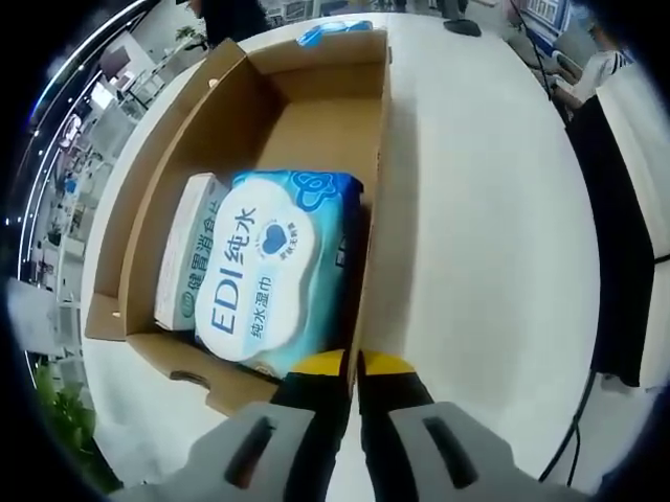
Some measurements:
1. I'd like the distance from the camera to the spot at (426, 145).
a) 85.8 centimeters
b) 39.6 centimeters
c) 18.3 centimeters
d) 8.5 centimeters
c
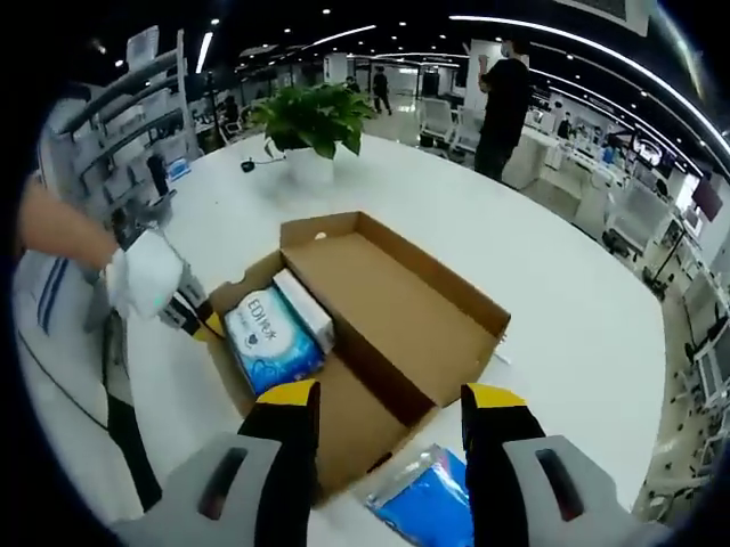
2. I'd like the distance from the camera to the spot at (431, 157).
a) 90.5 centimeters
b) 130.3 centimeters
a
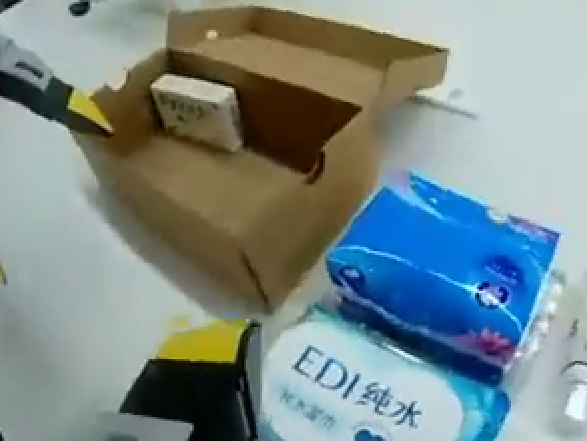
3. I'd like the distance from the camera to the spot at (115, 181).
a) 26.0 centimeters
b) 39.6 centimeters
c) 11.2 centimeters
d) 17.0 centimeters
b
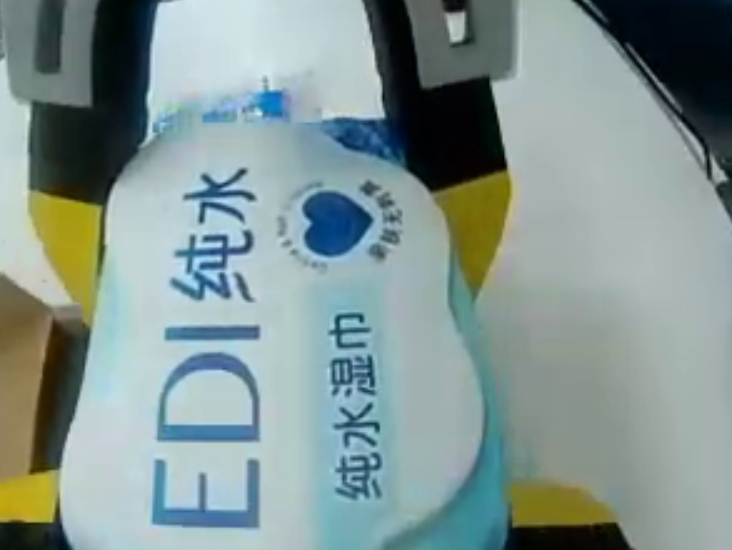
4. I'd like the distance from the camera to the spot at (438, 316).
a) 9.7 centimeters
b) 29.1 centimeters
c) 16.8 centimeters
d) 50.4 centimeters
a
